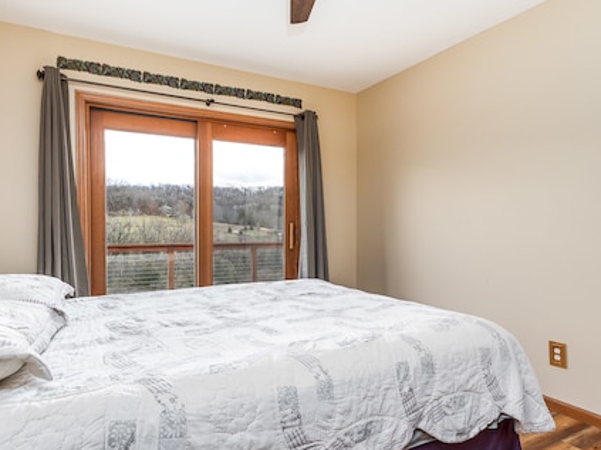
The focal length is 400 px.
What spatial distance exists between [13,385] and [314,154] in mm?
3320

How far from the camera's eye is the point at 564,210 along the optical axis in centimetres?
249

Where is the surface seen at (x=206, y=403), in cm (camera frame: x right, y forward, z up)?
(-25, 108, -48)

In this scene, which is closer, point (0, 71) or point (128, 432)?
point (128, 432)

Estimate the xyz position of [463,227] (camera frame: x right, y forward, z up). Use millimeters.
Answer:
(1311, 3178, -24)

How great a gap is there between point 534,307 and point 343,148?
2492 mm

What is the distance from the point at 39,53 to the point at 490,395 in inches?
143

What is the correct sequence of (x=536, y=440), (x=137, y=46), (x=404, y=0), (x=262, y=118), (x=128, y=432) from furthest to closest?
(x=262, y=118), (x=137, y=46), (x=404, y=0), (x=536, y=440), (x=128, y=432)

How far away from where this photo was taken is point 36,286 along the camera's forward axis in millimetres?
2025

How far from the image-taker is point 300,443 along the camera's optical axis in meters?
1.16

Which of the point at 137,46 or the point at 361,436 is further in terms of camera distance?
the point at 137,46

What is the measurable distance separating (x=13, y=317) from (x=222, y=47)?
265 cm

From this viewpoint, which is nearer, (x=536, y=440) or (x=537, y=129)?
(x=536, y=440)

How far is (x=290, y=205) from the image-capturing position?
4.14 meters

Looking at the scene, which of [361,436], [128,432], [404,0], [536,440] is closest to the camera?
[128,432]

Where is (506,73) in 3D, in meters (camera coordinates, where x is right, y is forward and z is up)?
(1.48, 2.86, 1.09)

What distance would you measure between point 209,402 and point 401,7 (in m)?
2.72

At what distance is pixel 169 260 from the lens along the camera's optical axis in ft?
11.8

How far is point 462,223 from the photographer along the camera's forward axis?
10.5ft

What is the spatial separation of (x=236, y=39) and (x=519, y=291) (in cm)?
283

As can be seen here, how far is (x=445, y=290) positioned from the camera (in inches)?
131

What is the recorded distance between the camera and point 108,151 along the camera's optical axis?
11.1 feet

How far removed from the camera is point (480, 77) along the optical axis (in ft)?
9.98
